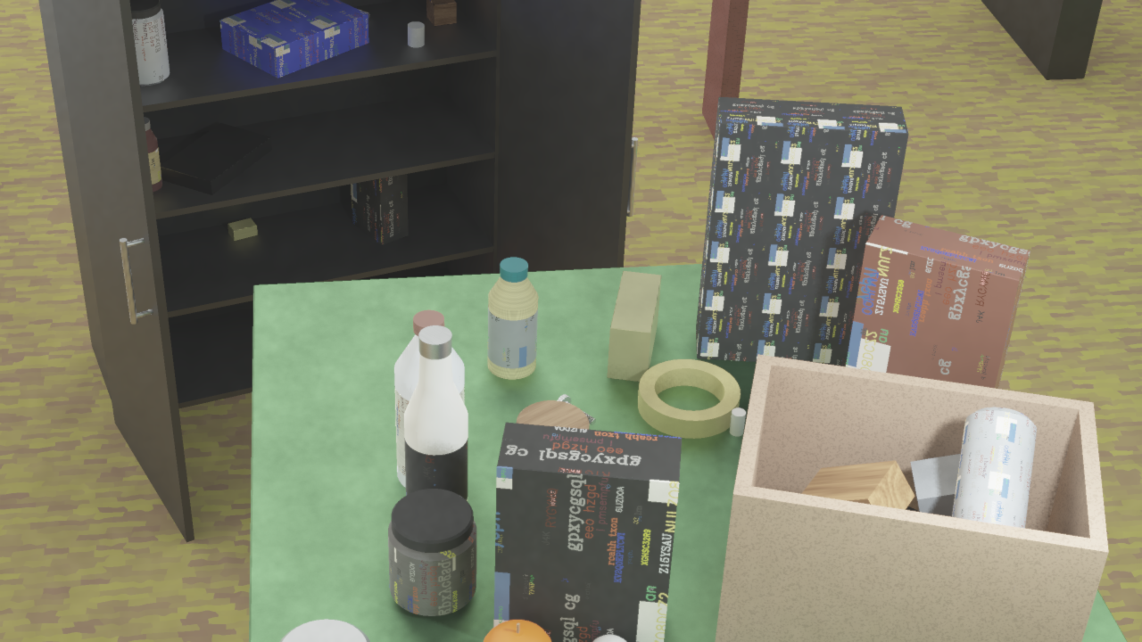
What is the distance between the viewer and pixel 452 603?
5.071 feet

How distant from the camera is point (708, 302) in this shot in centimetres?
185.9

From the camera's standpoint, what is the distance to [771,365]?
152.6 cm

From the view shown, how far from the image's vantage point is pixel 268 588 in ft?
5.176

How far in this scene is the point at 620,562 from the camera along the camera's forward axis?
4.783 feet

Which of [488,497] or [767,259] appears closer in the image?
[488,497]

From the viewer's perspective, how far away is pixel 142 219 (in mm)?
2468

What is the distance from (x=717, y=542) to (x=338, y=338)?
52.1cm

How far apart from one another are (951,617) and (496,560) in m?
0.390

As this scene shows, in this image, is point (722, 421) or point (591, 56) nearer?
point (722, 421)

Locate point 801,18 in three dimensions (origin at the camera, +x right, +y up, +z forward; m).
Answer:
(0.633, 0.832, 4.618)

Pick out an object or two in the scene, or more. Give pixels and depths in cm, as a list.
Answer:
- cap [737, 422]: 178.0 cm
- bottle [436, 421]: 155.0 cm

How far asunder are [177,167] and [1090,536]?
6.505 ft

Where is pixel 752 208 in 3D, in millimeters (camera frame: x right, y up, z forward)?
(193, 120, 1787)

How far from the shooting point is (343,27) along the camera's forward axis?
290.5cm

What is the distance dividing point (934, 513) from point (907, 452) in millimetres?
82

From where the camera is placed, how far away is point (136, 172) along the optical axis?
2.424 m

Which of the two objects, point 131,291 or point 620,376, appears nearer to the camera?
point 620,376
